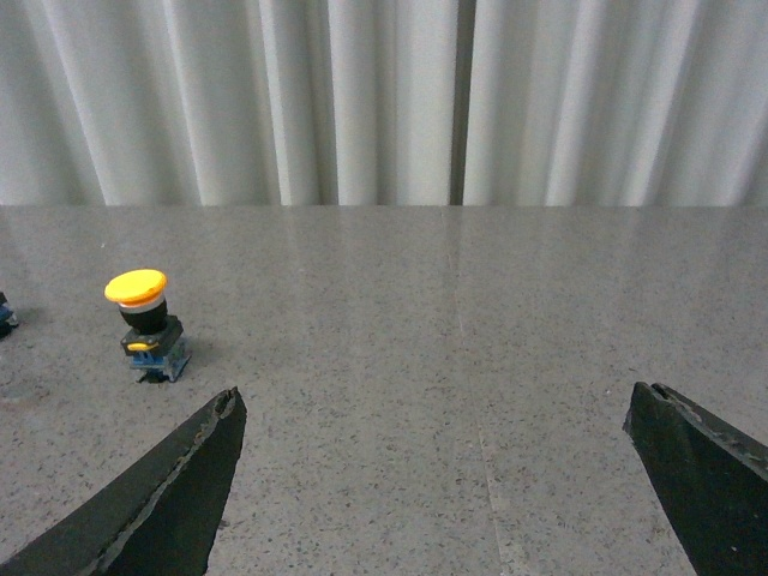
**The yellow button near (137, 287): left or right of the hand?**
Left.

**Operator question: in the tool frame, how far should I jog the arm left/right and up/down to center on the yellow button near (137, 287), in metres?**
Left: 0.173m; down: 0.085m.

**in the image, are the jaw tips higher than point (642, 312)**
No.

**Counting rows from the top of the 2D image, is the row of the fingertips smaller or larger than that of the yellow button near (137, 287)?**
Larger.

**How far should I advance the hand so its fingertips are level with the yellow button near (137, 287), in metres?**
0.199m.

